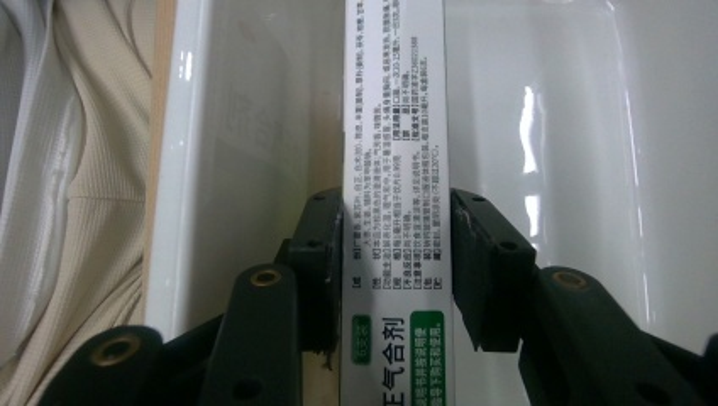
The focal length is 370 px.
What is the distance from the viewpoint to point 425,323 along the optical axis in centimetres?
8.6

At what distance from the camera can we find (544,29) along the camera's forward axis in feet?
0.651

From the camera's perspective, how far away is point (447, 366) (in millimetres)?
85

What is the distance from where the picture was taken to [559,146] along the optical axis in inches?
7.49

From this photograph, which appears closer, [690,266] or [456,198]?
[456,198]

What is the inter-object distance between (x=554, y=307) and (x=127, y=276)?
26.5 centimetres

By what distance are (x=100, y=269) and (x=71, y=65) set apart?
14.2 cm

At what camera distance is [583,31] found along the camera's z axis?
19.6cm

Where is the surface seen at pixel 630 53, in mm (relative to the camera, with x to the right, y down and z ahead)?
(143, -78, 191)

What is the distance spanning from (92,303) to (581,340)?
0.276 metres

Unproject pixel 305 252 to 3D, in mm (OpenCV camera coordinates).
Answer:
(-11, 10, 75)

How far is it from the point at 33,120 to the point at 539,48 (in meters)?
0.299

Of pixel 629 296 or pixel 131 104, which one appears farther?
pixel 131 104

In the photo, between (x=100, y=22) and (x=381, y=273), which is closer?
(x=381, y=273)

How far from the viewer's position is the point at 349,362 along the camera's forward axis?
0.086 meters

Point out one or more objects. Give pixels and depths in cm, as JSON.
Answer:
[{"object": "white rectangular plastic bin", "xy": [595, 127], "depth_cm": 18.9}]

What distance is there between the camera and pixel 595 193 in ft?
0.612

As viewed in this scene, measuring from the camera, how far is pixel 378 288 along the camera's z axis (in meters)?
0.089
